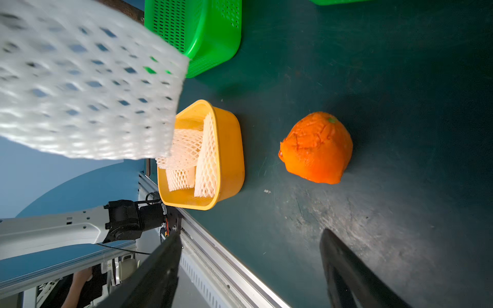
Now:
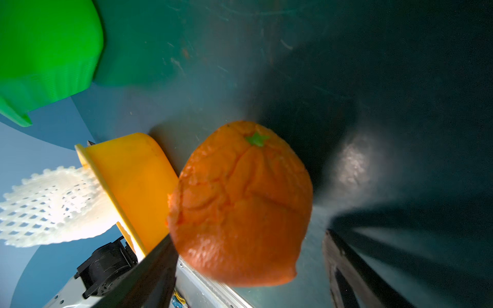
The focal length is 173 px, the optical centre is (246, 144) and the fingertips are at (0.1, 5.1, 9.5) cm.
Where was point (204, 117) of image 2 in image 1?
[293, 107]
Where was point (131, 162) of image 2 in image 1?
[227, 122]
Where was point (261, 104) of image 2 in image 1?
[336, 103]
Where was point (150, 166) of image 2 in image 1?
[233, 130]
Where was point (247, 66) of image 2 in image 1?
[334, 85]
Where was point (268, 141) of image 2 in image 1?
[336, 122]
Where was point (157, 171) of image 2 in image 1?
[236, 135]
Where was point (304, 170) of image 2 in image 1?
[349, 136]
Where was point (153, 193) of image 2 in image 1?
[231, 146]
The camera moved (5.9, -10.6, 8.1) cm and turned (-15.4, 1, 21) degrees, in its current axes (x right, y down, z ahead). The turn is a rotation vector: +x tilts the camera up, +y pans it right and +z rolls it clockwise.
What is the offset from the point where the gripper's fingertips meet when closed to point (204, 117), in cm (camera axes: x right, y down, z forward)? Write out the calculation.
In image 1: (293, 107)
Lens distortion: small
Corrected for the turn = (293, 107) rotated by (15.4, -1, -21) degrees = (268, 39)
Shift in y = 39 − 117 = -78 px
Pixels from centre = 39 − 144 = -105 px
Depth = (focal length × move down − pixels from centre × move ahead) ÷ shift = (173 × (-10.6) − (-105) × 8.1) ÷ (-78) = (-1833.8 − (-850.5)) ÷ (-78) = -983.3 ÷ (-78) = 12.6 cm
Right of the camera = (x − centre x) × depth ÷ focal length = (204 − 246) × 12.6 ÷ 173 = -3.1 cm
Down from the camera = (y − centre y) × depth ÷ focal length = (117 − 144) × 12.6 ÷ 173 = -2.0 cm
Offset = (right, down, depth) − fingertips = (-3.1, -2.0, 12.6) − (0.1, 5.1, 9.5) = (-3.2, -7.1, 3.1) cm
Between the fingers? no
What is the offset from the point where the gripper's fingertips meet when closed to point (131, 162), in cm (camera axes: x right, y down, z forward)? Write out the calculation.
In image 1: (227, 122)
Lens distortion: small
Corrected for the turn = (227, 122) rotated by (15.4, -1, -21) degrees = (207, 83)
Shift in y = 83 − 162 = -79 px
Pixels from centre = 83 − 144 = -61 px
Depth = (focal length × move down − pixels from centre × move ahead) ÷ shift = (173 × (-10.6) − (-61) × 8.1) ÷ (-79) = (-1833.8 − (-494.1)) ÷ (-79) = -1339.7 ÷ (-79) = 17.0 cm
Right of the camera = (x − centre x) × depth ÷ focal length = (131 − 246) × 17.0 ÷ 173 = -11.3 cm
Down from the camera = (y − centre y) × depth ÷ focal length = (162 − 144) × 17.0 ÷ 173 = 1.8 cm
Offset = (right, down, depth) − fingertips = (-11.3, 1.8, 17.0) − (0.1, 5.1, 9.5) = (-11.4, -3.3, 7.5) cm
Between the fingers? no
